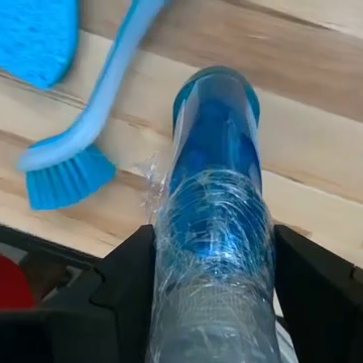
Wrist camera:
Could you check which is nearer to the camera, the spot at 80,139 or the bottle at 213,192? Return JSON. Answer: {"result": "bottle at 213,192"}
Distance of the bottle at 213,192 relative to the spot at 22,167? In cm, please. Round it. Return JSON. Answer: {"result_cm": 19}
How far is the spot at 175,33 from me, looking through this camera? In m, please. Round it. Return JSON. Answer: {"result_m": 0.20}
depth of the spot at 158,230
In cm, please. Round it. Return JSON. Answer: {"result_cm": 10}
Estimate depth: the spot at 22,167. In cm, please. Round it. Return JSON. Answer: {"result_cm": 24}
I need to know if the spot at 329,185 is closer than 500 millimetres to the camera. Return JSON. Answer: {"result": true}
